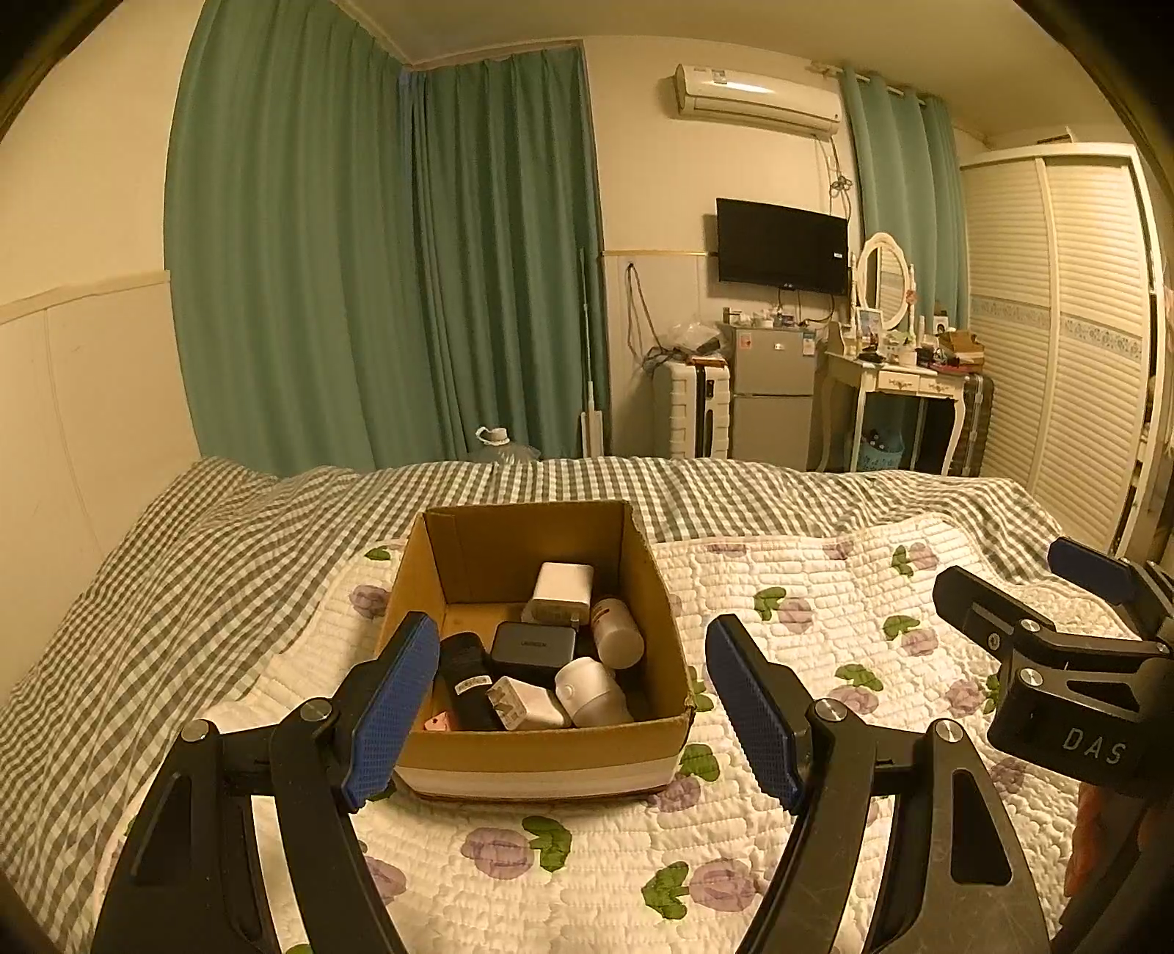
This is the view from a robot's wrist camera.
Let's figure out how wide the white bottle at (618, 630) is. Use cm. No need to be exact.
about 4 centimetres
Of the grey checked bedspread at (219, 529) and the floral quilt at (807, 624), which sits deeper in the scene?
the grey checked bedspread
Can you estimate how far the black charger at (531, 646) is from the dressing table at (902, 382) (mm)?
about 2098 millimetres
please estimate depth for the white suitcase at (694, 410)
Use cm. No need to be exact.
about 180 centimetres
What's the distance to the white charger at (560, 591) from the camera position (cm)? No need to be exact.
about 37 centimetres
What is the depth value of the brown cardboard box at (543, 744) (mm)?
about 206 millimetres
